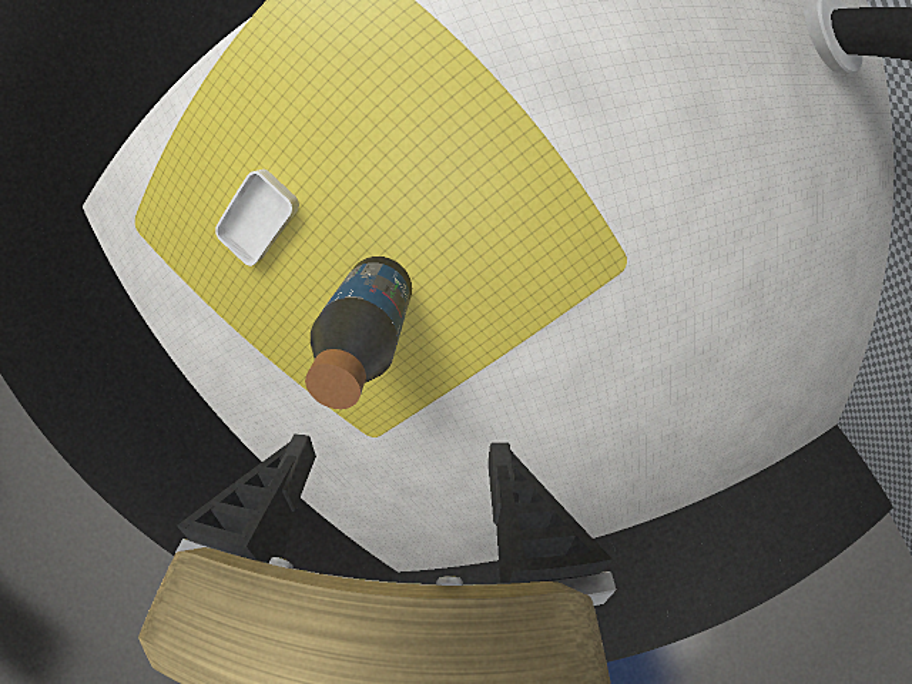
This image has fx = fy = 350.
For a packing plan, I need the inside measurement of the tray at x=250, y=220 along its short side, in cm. about 4.4 centimeters
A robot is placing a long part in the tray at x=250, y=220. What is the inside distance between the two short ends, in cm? about 6.6 centimeters
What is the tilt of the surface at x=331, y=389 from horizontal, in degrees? about 0 degrees
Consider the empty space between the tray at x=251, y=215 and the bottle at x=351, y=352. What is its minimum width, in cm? about 6.4 centimeters
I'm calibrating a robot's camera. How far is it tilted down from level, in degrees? about 57 degrees
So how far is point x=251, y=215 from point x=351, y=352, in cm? about 16.4 centimeters
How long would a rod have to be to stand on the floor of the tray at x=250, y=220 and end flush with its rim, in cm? about 1.1 centimeters
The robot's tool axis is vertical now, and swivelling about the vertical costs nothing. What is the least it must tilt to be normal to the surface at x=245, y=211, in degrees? about 0 degrees
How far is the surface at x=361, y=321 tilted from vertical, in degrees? about 28 degrees
